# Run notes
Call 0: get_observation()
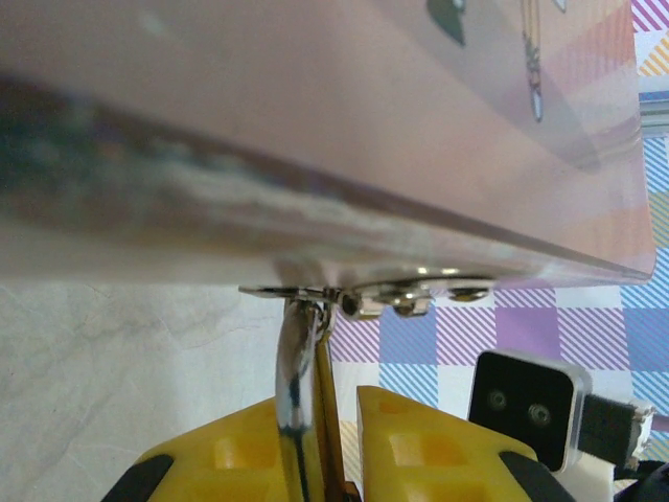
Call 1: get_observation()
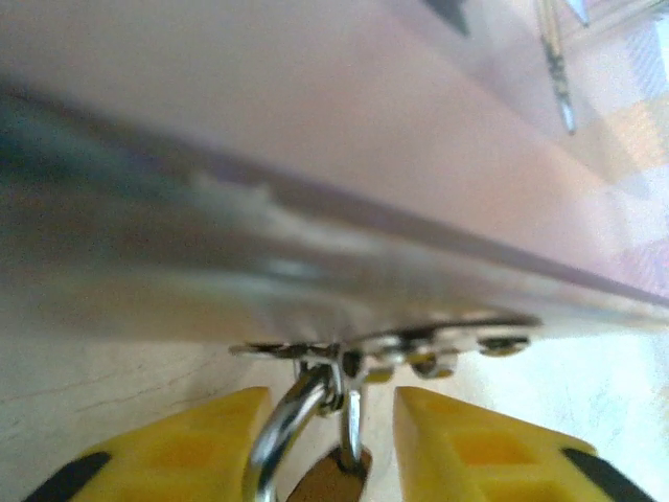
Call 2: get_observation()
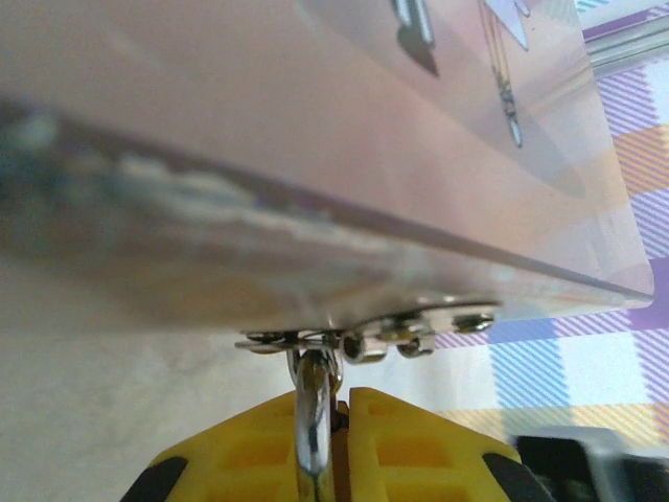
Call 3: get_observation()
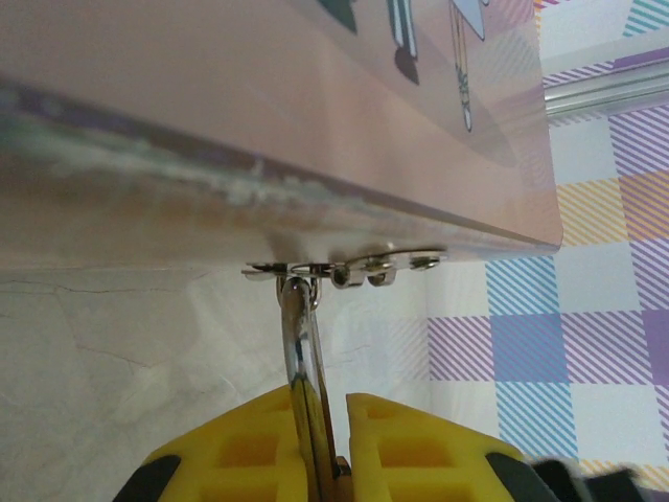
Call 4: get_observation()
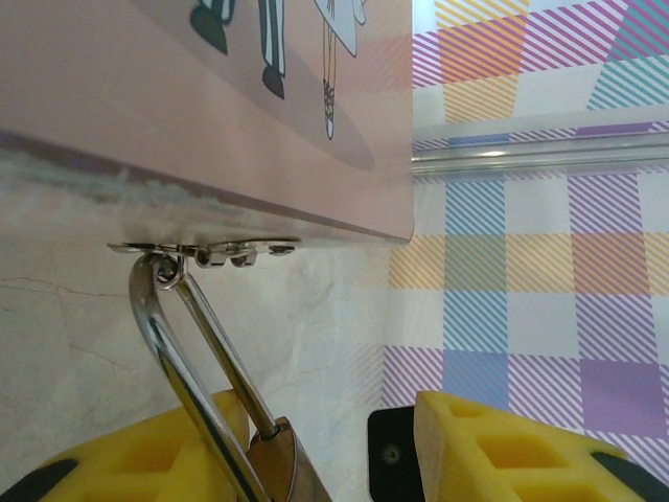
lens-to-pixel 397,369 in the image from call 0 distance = 24.8 inches.
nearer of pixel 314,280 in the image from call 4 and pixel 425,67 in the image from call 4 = Pixel 314,280 in the image from call 4.
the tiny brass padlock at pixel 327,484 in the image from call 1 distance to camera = 4.4 inches.
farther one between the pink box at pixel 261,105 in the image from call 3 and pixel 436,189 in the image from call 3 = Pixel 436,189 in the image from call 3.
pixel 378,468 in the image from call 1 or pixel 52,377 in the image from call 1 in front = Pixel 52,377 in the image from call 1.
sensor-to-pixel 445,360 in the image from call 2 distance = 23.9 inches.
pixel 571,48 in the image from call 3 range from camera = 19.6 inches.
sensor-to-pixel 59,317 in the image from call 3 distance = 4.3 inches.
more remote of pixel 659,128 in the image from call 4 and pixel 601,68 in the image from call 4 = Pixel 659,128 in the image from call 4.
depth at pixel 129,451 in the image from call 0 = 7.2 inches.
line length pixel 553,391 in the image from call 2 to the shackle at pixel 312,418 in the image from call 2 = 23.2 inches.
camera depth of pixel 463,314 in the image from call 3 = 23.0 inches.
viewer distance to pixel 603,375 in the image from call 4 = 20.7 inches.
